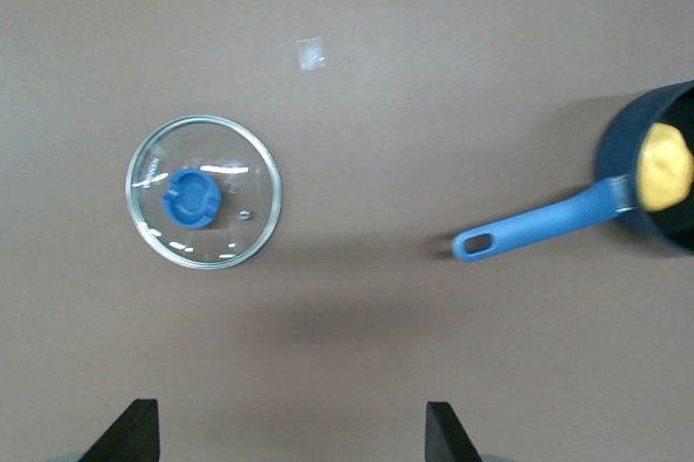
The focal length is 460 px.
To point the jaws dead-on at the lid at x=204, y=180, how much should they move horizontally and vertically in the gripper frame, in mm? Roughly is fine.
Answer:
111 mm to the left / 95 mm up.
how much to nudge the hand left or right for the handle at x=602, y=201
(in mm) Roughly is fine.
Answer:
267 mm to the right.
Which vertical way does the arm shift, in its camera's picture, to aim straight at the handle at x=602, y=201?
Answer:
Up.
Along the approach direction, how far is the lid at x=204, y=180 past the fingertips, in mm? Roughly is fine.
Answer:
306 mm.
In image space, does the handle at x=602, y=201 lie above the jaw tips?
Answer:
Yes.
